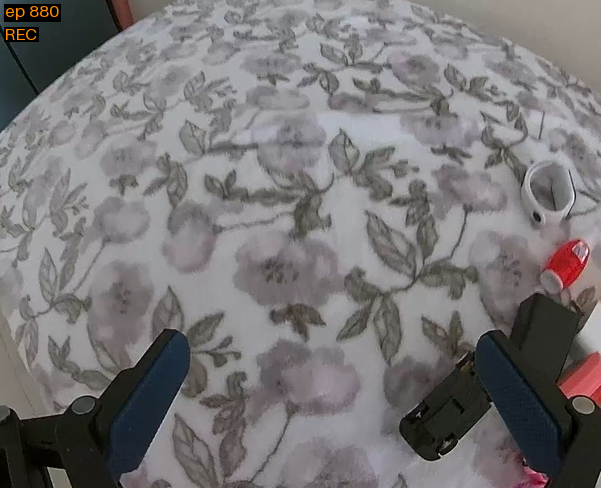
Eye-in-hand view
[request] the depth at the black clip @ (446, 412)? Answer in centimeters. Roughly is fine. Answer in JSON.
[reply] {"result_cm": 16}
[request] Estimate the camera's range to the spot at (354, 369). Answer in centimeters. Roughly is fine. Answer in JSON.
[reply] {"result_cm": 20}
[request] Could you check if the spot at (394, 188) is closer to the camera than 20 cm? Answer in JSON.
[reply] {"result": false}
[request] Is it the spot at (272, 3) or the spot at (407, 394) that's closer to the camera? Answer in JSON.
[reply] {"result": "spot at (407, 394)"}
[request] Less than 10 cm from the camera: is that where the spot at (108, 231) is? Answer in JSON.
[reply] {"result": false}
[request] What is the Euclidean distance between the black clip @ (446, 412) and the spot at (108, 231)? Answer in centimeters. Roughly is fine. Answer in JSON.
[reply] {"result_cm": 29}
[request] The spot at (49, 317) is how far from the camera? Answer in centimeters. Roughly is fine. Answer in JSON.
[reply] {"result_cm": 24}
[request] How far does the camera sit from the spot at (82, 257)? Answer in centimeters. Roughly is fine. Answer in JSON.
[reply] {"result_cm": 26}
